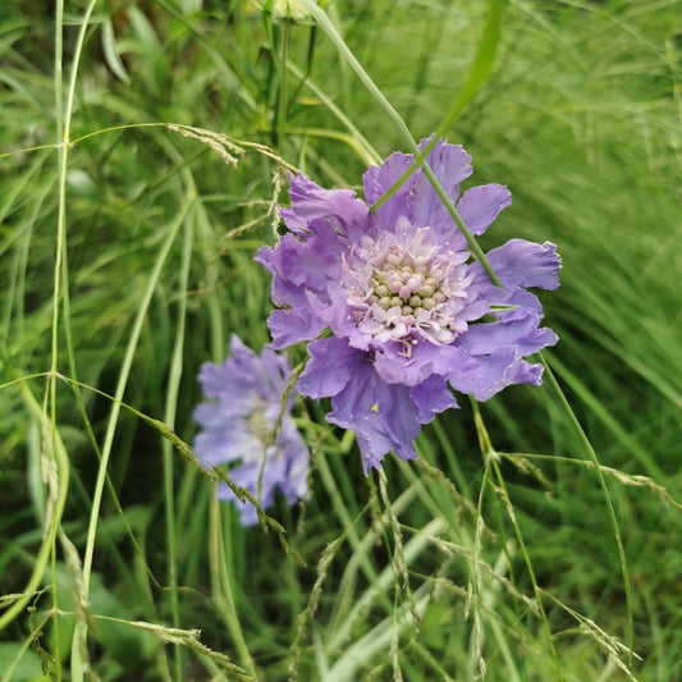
(1) Can I get the width of the pale pink center floret?
A. 0.02m B. 0.07m C. 0.04m
Solution: A.
(2) Could you tell me whether the purple scabiosa flower near (404, 298) would fit into a gap 0.11m wide?
A. No B. Yes
Solution: B.
